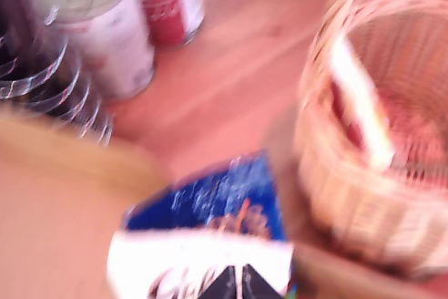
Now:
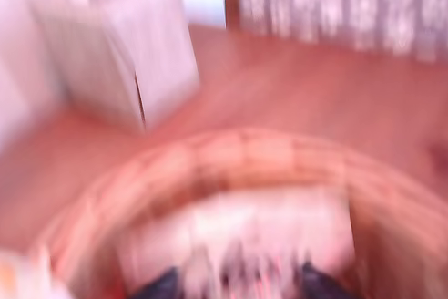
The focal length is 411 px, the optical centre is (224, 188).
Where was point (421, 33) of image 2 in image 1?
out of view
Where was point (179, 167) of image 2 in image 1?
[396, 3]
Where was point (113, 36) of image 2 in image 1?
out of view
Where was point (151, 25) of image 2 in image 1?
out of view
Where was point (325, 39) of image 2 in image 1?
out of view
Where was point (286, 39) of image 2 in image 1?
out of view
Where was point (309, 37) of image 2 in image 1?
out of view
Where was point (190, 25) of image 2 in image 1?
out of view
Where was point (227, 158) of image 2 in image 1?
[423, 6]
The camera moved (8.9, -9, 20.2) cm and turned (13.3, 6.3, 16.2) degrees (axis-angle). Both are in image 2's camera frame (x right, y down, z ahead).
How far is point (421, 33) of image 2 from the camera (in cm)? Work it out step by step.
Same point in image 1: out of view, so can't triangulate
Depth by eye ≈ 42.8 cm
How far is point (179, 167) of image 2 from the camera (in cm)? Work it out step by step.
Same point in image 1: (396, 3)
Lens distortion: small
With the camera's turn undone = (396, 3) rotated by (-13.3, -6.3, -16.2) degrees = (295, 82)
Shift in x = 295 - 179 = 116 px
Pixels from centre = 295 - 224 = 71 px
Depth = (focal length × move right - pixels from centre × move ahead) / shift = (411 × 8.9 - 71 × 20.2) / 116 = (3657.9 - 1434.2) / 116 = 2223.7 / 116 = 19.2 cm
